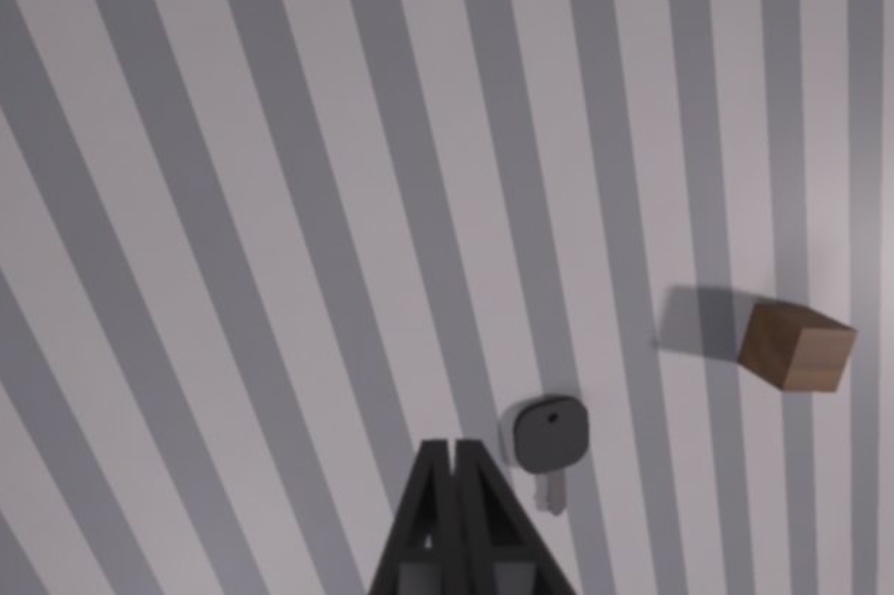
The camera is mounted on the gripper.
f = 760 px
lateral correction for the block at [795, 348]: right
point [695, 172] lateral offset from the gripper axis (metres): 0.091 to the right
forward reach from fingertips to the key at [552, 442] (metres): 0.121
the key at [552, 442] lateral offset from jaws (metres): 0.049 to the right
